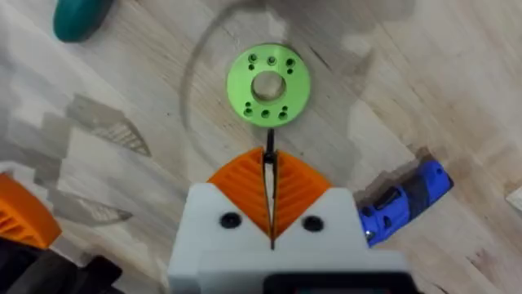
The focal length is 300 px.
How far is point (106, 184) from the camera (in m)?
0.386
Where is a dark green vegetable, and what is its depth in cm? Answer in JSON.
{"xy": [80, 15], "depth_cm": 28.1}
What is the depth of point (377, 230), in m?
0.358
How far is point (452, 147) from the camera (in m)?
0.360
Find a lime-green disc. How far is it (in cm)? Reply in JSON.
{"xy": [269, 57], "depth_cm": 30.7}
